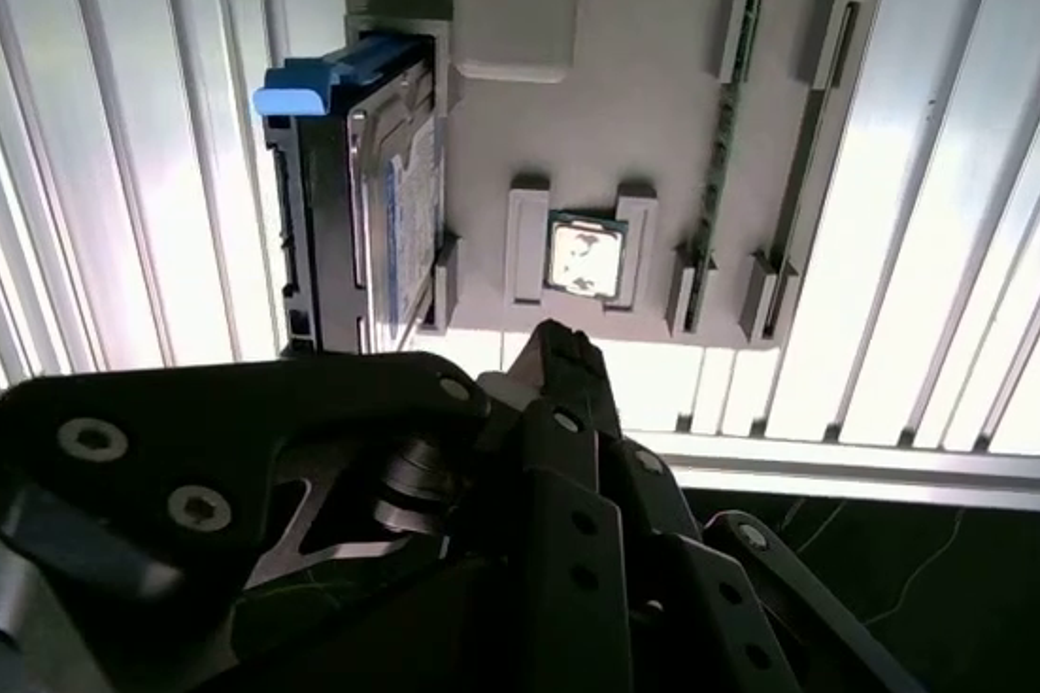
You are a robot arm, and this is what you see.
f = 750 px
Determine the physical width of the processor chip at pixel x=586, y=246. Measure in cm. 3.3 centimetres
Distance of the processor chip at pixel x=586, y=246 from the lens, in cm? 33.9 centimetres
